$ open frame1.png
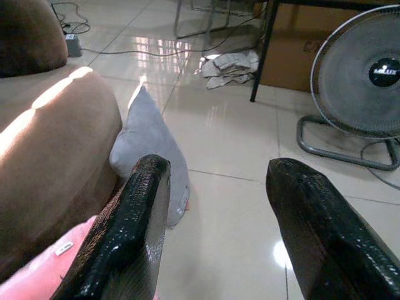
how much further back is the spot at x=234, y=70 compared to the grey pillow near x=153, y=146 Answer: Looks like 703 mm.
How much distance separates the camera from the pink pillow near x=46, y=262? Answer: 408 mm or so.
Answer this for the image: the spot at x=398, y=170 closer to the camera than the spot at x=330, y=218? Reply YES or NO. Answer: NO
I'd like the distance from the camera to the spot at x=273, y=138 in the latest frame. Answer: Roughly 1078 mm.
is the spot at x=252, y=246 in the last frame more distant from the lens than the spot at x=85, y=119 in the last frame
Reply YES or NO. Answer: YES
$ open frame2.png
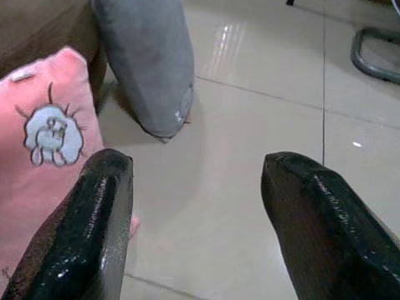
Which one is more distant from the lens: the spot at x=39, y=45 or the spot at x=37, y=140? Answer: The farther one is the spot at x=39, y=45.
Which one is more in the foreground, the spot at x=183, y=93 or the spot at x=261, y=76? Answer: Pretty sure it's the spot at x=183, y=93.
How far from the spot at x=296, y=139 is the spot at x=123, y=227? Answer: About 783 mm.
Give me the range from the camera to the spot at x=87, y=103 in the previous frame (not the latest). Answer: That's 625 mm.
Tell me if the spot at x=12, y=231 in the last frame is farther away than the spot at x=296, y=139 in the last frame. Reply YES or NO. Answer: NO
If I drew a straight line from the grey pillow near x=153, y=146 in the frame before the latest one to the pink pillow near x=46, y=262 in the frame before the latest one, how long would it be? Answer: My estimate is 304 mm.
